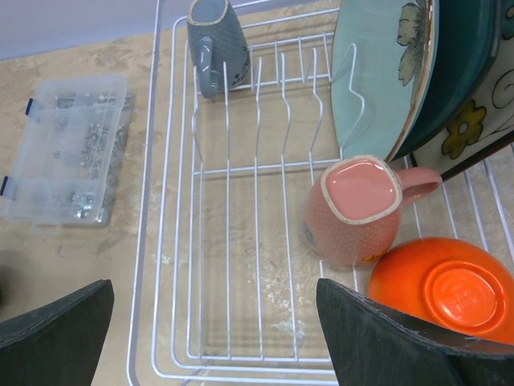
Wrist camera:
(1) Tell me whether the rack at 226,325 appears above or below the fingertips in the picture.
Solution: below
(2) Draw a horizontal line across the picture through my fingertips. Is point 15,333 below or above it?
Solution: below
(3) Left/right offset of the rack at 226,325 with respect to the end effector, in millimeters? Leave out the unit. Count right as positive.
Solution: +13
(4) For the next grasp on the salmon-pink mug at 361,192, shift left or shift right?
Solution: right
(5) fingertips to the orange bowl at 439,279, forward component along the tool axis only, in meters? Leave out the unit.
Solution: 0.059
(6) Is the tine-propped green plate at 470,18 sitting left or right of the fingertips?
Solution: right
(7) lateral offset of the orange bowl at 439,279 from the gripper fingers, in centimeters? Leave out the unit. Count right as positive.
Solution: +16.4
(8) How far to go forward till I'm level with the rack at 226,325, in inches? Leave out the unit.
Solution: 3.6
